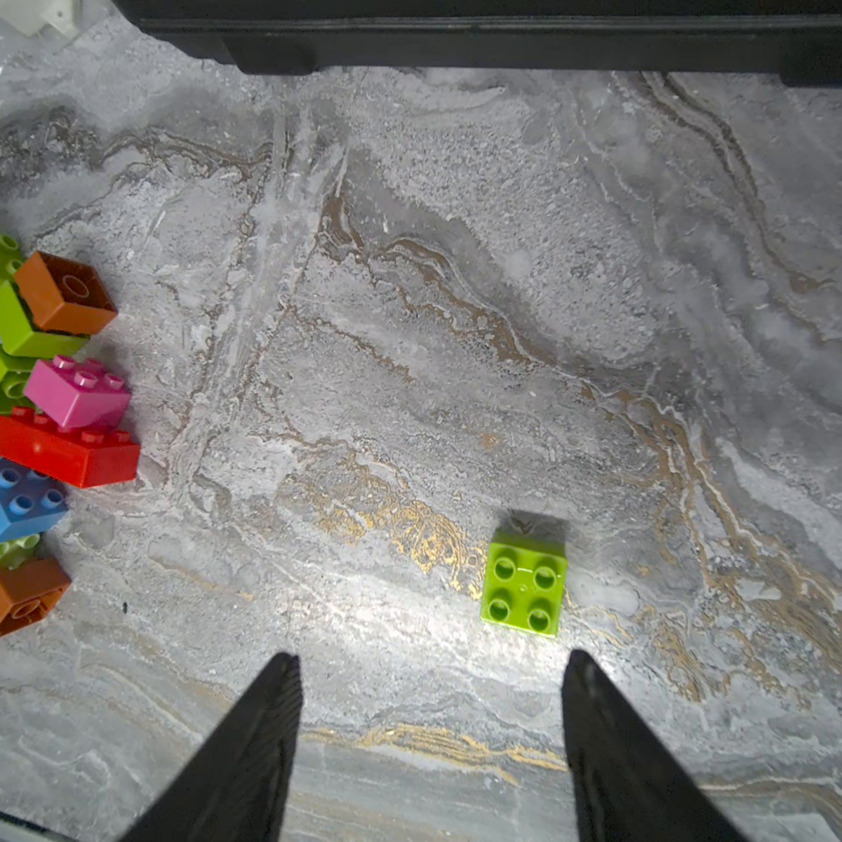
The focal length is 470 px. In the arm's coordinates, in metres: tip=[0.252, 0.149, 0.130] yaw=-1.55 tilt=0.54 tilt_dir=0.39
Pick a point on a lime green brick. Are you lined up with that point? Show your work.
Lime green brick: at (526, 565)
Going straight down, the gripper lands at: (488, 552)
Error right in the image: about 0.015 m
Error up in the image: about -0.003 m
Image right, in the arm's axes = (cos(yaw), sin(yaw)) = (cos(-1.55), sin(-1.55)) = (0.021, -1.000)
Image up, in the arm's axes = (-sin(yaw), cos(yaw)) = (1.000, 0.021)
Move = error right * image right + error up * image up = 0.015 * (0.021, -1.000) + (-0.003) * (1.000, 0.021) = (-0.003, -0.015) m
Goal = tip + move = (0.252, 0.149) + (-0.003, -0.015) = (0.249, 0.134) m
Distance to move = sqrt((-0.003)^2 + (-0.015)^2) = 0.015 m
Lined up (within 0.02 m)? 0.015 < 0.02, so yes
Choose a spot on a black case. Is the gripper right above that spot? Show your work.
Black case: at (830, 42)
Going straight down, the gripper lands at: (488, 552)
Error right in the image: about 0.113 m
Error up in the image: about 0.167 m
Image right, in the arm's axes = (cos(yaw), sin(yaw)) = (cos(-1.55), sin(-1.55)) = (0.021, -1.000)
Image up, in the arm's axes = (-sin(yaw), cos(yaw)) = (1.000, 0.021)
Move = error right * image right + error up * image up = 0.113 * (0.021, -1.000) + 0.167 * (1.000, 0.021) = (0.169, -0.109) m
Goal = tip + move = (0.252, 0.149) + (0.169, -0.109) = (0.421, 0.040) m
Distance to move = sqrt(0.169^2 + (-0.109)^2) = 0.201 m
Lined up (within 0.02 m)? 0.201 >= 0.02, so no
